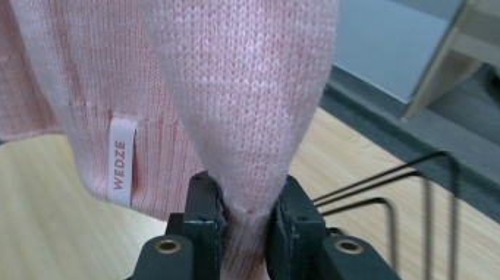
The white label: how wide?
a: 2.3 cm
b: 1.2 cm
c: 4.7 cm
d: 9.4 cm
b
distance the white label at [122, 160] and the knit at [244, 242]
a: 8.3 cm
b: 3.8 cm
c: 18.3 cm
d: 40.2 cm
a
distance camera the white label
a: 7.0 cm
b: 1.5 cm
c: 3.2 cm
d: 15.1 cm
d
